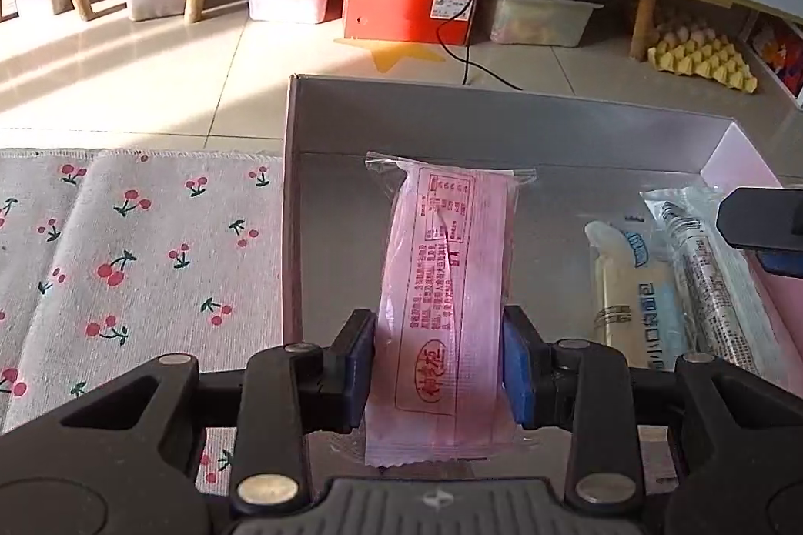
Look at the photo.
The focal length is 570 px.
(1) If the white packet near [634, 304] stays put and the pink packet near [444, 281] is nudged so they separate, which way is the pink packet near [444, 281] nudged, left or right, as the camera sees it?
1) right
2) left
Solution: 2) left
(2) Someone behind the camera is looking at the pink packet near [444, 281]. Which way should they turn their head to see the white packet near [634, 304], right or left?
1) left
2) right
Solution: 2) right
